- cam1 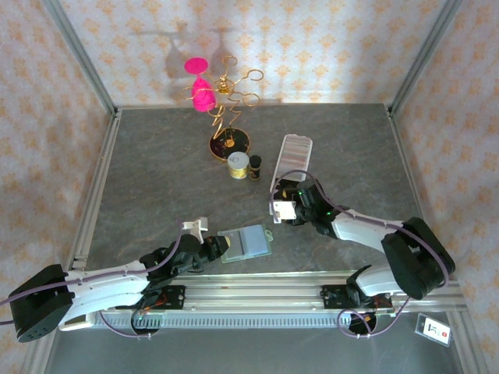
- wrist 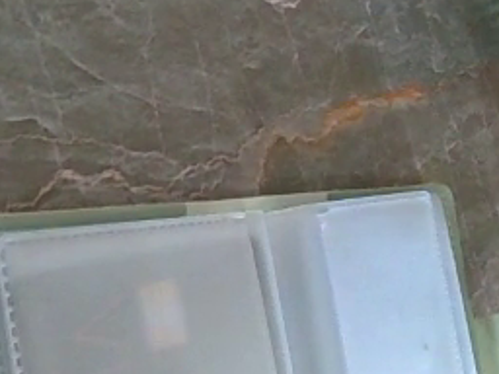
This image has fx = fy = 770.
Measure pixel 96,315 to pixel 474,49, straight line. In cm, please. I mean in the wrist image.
18.4
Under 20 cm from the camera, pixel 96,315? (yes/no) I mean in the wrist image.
yes
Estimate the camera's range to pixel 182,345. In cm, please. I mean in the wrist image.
12.8
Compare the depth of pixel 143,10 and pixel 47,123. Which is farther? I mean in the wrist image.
pixel 143,10
